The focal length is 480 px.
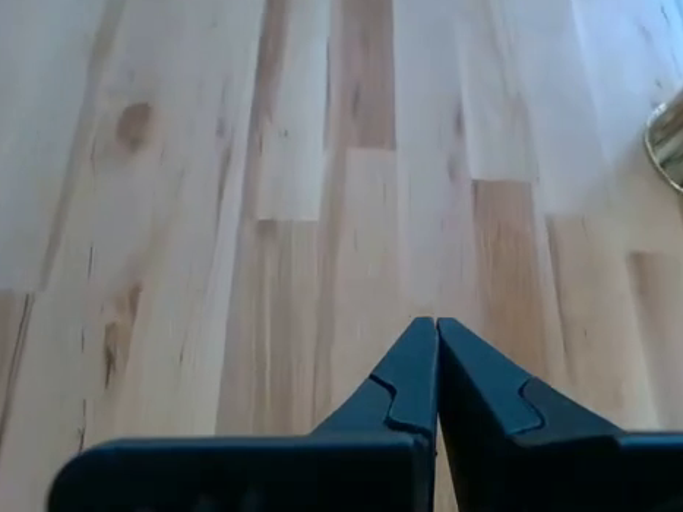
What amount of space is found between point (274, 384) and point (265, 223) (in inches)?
3.36

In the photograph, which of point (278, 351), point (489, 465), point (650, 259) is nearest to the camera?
point (489, 465)

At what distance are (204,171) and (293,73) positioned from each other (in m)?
0.086

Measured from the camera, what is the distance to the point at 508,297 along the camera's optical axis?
0.817 feet

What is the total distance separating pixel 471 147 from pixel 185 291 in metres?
0.182

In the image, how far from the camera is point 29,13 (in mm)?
312

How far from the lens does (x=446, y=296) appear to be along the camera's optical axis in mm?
249

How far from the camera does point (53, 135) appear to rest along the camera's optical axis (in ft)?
0.920

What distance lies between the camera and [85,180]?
0.270m

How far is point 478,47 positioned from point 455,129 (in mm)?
71

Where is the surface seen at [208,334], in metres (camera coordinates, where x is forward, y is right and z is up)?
(0.240, -0.064, -0.038)

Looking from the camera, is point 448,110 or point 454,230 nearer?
point 454,230

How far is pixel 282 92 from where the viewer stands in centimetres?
29.5

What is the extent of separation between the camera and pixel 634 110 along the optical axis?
0.977ft

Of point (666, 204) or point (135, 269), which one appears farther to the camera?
point (666, 204)

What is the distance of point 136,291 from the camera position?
248 mm

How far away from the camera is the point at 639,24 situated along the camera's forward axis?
32.8 cm

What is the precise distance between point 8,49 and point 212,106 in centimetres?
12.5

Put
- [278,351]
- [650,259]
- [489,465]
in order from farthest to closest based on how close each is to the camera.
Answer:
1. [650,259]
2. [278,351]
3. [489,465]

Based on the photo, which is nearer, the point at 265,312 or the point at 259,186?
the point at 265,312

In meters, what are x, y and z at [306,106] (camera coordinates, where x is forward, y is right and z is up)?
(0.292, -0.020, 0.091)

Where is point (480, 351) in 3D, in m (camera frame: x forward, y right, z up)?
(0.084, 0.025, -0.017)

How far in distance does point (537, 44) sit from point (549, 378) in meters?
0.228
